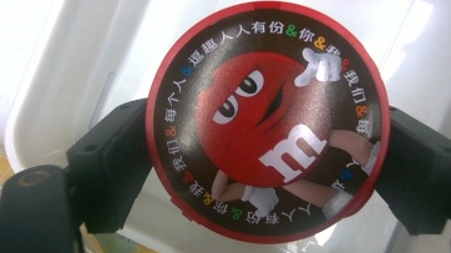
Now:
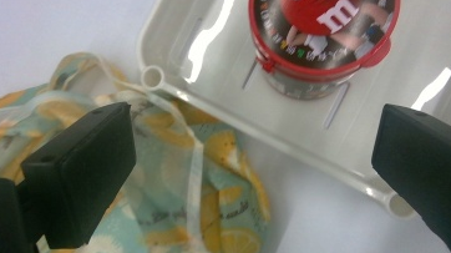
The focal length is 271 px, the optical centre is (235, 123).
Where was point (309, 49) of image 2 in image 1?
[250, 208]
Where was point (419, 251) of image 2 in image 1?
out of view
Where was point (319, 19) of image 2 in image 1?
[263, 159]
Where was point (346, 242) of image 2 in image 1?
out of view
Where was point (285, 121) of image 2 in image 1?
hidden
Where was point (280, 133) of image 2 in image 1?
hidden
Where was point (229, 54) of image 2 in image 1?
hidden
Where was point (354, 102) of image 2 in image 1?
hidden
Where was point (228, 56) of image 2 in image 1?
hidden
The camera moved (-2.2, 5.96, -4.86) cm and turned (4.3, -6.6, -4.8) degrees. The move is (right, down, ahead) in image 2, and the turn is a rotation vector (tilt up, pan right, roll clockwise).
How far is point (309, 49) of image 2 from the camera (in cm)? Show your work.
Match in image 1: (250, 208)
Lens distortion: small
Corrected for the turn = (250, 208) rotated by (-4.3, 6.6, 4.8) degrees = (274, 234)
Disparity in y = 234 − 49 = 185 px
Pixels from centre = 234 − 123 = 111 px
Depth = (focal length × move down − pixels from centre × move ahead) / disparity = (271 × 5.96 − 111 × (-4.86)) / 185 = (1615.16 − (-539.46)) / 185 = 2154.62 / 185 = 11.6 cm
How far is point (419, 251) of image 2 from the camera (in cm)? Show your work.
Match in image 1: out of view, so can't triangulate
Depth by eye ≈ 17.2 cm
